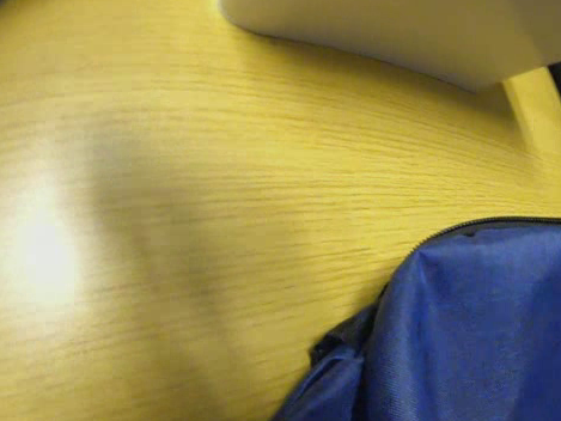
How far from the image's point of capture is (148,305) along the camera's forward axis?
0.398ft

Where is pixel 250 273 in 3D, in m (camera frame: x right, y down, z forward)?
(-0.011, 0.025, 0.141)

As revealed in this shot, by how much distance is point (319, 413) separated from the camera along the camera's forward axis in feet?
0.33

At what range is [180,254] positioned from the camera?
0.13 metres

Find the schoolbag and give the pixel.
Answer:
[510, 365]

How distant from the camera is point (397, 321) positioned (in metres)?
0.12

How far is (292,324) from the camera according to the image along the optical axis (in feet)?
0.45

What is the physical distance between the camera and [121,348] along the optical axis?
0.11 metres

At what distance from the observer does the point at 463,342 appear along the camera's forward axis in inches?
4.91

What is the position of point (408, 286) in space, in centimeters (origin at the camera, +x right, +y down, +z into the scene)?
(4.4, 2.9, 12.3)

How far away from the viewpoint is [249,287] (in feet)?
0.45

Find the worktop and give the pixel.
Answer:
[127,257]
